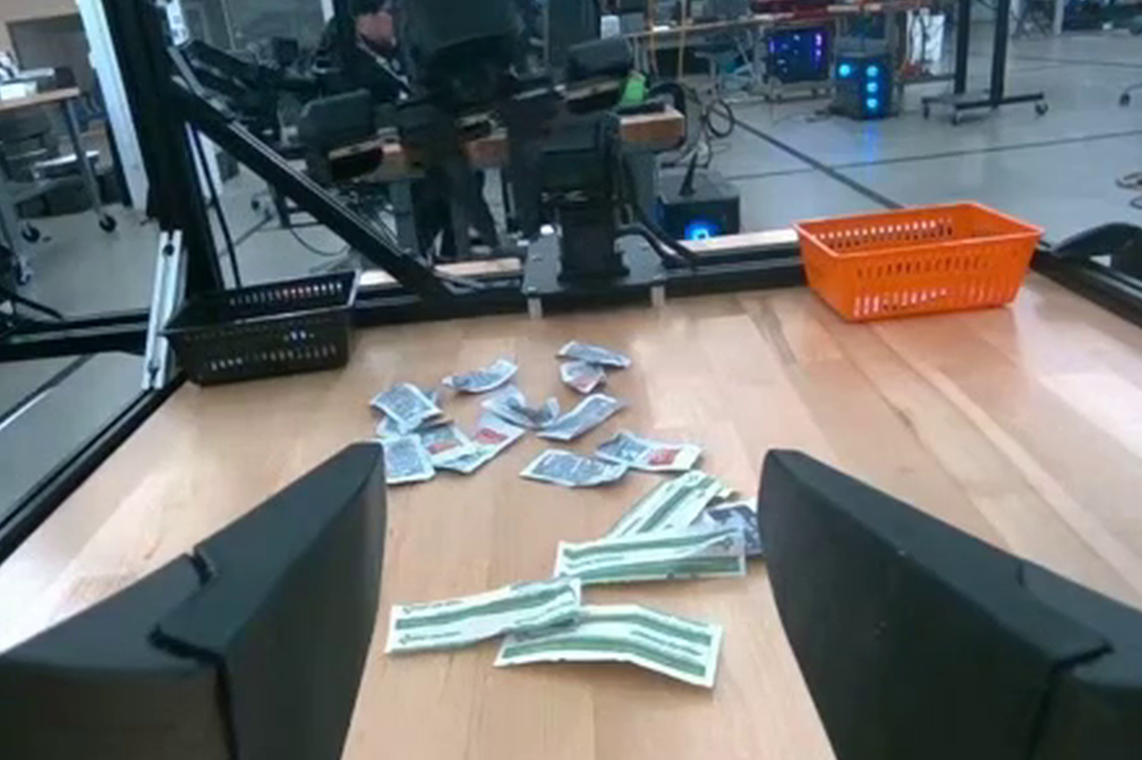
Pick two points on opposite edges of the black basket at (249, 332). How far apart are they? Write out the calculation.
True span ~ 14.0 cm
Edge pixels: (172, 342), (348, 319)
Span in the image = sqrt((348 - 172)**2 + (342 - 319)**2) = 177 px
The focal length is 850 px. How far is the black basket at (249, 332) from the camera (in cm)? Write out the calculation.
Depth = focal length * true span / span in the image = 850 * 14.0 / 177 = 67.2 cm
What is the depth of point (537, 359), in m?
0.658
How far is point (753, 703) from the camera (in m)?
0.311
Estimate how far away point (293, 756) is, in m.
0.073
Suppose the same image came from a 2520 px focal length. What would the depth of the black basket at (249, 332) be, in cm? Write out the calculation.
Depth = focal length * true span / span in the image = 2520 * 14.0 / 177 = 199.3 cm
